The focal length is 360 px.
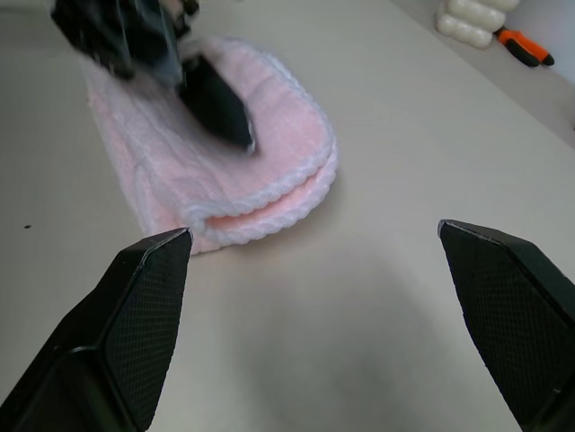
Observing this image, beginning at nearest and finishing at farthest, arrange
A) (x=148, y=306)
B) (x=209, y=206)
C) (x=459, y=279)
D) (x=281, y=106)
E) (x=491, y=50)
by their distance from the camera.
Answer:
(x=148, y=306) < (x=459, y=279) < (x=209, y=206) < (x=281, y=106) < (x=491, y=50)

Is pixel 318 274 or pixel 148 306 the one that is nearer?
pixel 148 306

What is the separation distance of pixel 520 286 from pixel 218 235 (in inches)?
5.64

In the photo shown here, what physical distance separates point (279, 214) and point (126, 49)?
0.110 metres

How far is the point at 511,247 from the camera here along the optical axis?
73 millimetres

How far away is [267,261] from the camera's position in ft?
0.665

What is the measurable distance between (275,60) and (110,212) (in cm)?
16.0

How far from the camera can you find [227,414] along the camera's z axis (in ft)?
0.506

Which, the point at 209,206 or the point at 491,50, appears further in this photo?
the point at 491,50

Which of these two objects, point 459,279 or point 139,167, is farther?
point 139,167

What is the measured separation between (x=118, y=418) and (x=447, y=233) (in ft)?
0.292

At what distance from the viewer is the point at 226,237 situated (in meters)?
0.187

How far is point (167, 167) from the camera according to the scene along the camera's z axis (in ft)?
0.662

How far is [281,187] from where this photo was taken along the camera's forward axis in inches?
7.70

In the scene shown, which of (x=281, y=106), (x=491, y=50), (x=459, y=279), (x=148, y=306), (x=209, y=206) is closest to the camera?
(x=148, y=306)

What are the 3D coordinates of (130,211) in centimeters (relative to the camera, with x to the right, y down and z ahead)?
(-8.9, -0.1, 20.4)

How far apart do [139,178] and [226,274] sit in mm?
76

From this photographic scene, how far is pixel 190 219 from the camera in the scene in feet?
0.595

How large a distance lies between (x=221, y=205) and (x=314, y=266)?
2.61 inches

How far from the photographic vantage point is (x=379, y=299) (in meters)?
0.204

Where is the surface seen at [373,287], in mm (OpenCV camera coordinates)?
(52, 43, 209)

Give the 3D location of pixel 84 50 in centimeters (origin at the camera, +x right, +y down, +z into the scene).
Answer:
(-9.7, -7.8, 16.8)

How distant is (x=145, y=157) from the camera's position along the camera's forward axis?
0.672 feet
